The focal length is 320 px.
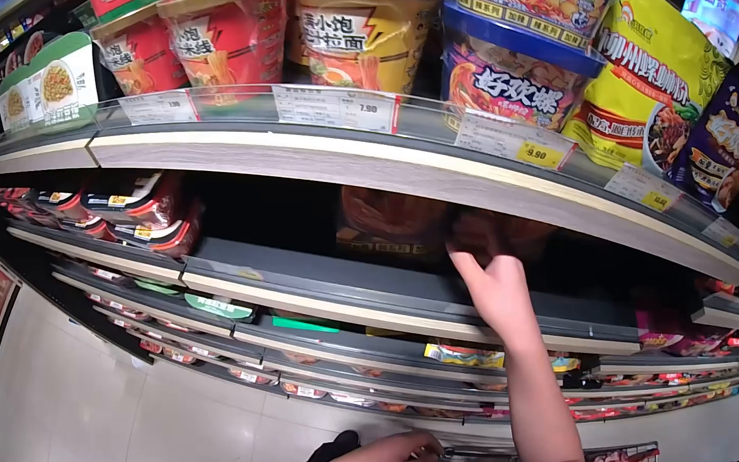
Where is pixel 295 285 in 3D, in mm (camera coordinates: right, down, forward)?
(-113, 82, 477)

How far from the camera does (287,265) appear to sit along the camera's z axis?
541 millimetres

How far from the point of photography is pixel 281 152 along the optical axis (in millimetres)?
238

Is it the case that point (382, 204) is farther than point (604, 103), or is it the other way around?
point (382, 204)

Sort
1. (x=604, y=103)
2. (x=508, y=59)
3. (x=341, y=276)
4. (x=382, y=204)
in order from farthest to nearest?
(x=341, y=276)
(x=382, y=204)
(x=604, y=103)
(x=508, y=59)

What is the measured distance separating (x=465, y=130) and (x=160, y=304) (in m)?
0.86

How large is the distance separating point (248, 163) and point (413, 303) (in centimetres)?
32.1

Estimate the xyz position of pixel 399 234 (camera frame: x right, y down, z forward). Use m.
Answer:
(0.044, 0.005, 0.480)

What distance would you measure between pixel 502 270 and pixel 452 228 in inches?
4.12

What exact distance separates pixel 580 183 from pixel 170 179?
1.695 feet

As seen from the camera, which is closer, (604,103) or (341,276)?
(604,103)

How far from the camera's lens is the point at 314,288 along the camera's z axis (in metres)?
0.48

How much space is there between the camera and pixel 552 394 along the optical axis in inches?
12.95

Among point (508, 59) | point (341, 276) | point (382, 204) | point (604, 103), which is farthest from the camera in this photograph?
point (341, 276)

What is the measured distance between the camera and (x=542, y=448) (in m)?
0.33

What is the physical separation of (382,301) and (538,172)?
307mm

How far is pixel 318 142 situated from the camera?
0.23 m

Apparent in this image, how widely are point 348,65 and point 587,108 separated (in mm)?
221

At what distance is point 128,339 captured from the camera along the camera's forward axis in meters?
1.29

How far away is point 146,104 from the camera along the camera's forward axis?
23.0 cm

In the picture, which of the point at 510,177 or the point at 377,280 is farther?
the point at 377,280

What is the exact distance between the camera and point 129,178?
382mm

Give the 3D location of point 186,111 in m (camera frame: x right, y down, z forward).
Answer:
(-0.164, -0.113, 0.243)
